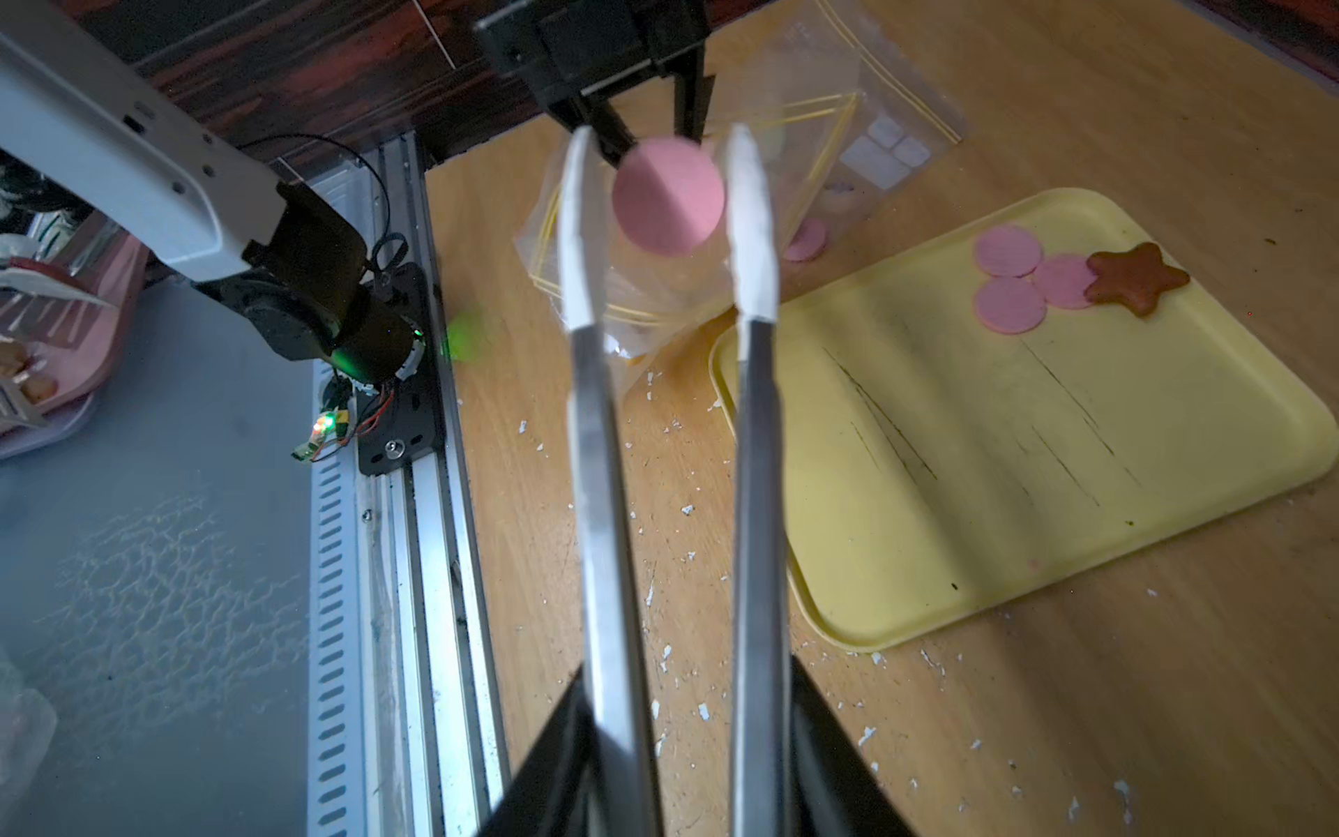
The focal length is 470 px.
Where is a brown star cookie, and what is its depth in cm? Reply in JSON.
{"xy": [1133, 279], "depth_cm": 30.6}
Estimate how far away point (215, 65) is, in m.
0.47
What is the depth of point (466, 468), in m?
0.37
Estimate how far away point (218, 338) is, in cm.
49.2
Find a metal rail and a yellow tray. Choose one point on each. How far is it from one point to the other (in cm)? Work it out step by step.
Metal rail: at (404, 580), depth ≈ 34.1 cm
Yellow tray: at (1015, 508), depth ≈ 27.7 cm
Difference across the image ≈ 40.3 cm
Depth difference = 34.1 − 27.7 = 6.4 cm
Distance = √(difference across the image² + depth difference²) = √(40.3² + 6.4²) = 40.8 cm
